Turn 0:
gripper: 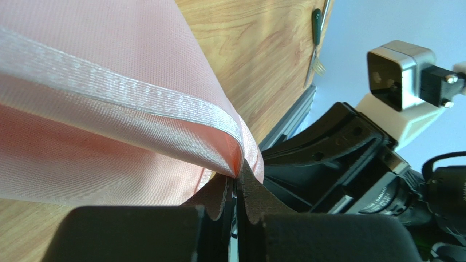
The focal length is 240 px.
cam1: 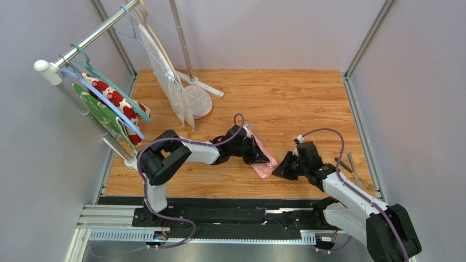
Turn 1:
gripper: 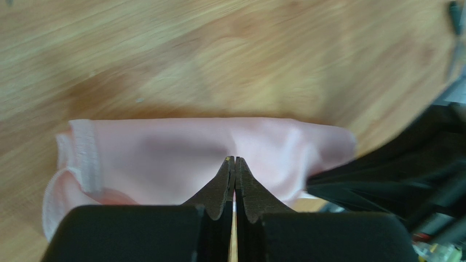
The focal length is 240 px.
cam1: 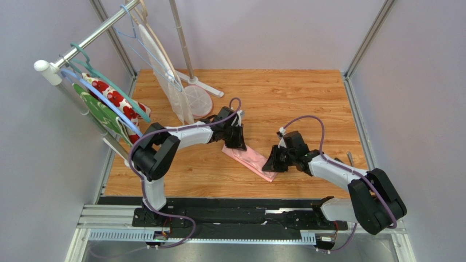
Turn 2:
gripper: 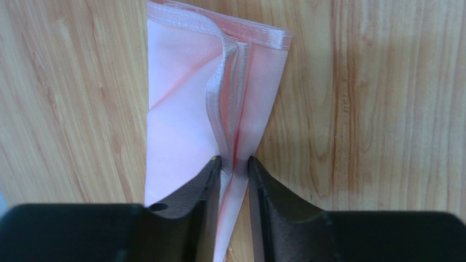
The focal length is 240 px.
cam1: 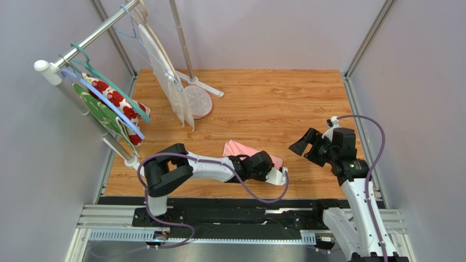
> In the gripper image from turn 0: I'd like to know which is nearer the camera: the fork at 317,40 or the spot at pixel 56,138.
The spot at pixel 56,138.
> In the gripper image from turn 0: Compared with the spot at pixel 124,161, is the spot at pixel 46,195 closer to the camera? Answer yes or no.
Yes.
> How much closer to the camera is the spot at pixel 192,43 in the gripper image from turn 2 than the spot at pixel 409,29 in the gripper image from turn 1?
5.6 inches.
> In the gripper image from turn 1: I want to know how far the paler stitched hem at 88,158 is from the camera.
5.0 inches.
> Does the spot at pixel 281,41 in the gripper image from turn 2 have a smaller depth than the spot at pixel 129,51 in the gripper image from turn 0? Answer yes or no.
No.
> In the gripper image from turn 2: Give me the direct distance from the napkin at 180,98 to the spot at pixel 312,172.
3.8 inches.
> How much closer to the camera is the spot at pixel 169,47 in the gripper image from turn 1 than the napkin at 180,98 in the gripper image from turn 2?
0.9 inches.
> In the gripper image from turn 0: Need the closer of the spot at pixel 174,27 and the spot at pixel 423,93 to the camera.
The spot at pixel 174,27.
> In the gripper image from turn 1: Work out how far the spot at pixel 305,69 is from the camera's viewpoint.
8.1 inches.
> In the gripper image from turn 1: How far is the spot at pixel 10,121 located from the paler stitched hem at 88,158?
1.4 inches.
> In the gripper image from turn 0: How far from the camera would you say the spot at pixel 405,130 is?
6.6 inches.
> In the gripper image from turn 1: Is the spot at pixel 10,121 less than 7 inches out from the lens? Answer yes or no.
Yes.
